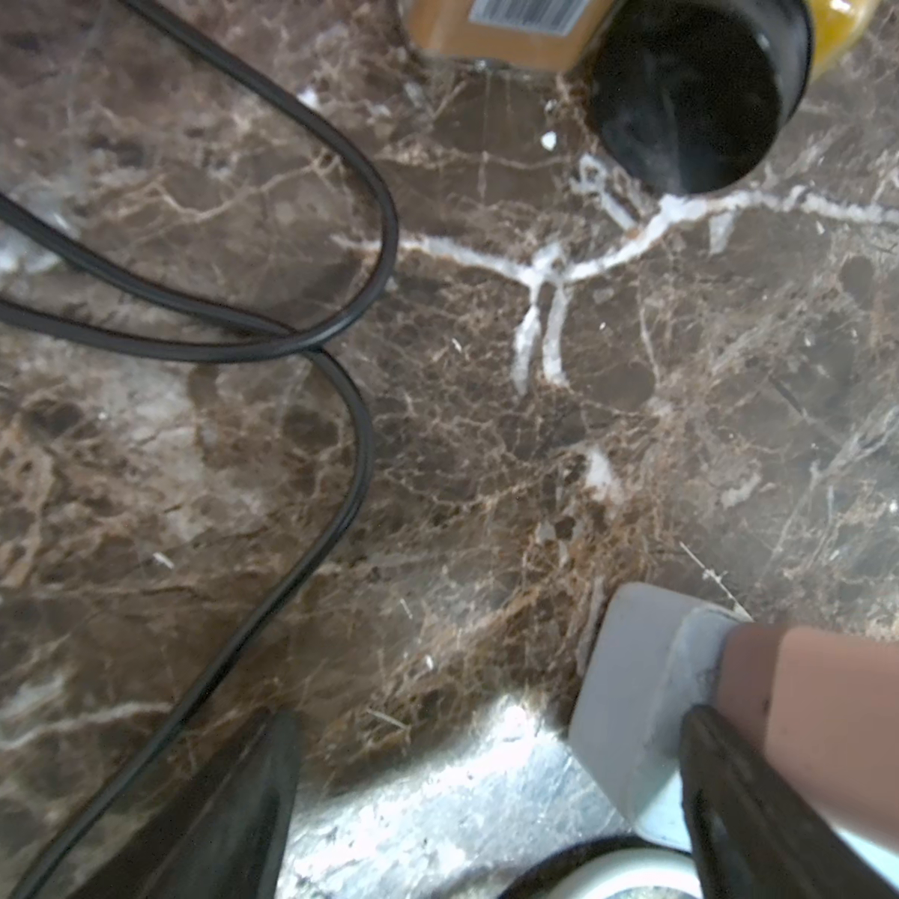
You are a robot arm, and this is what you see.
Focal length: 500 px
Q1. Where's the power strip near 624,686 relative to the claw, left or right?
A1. right

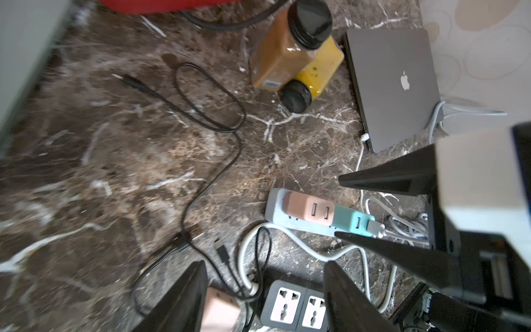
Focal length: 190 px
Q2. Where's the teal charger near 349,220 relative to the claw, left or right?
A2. right

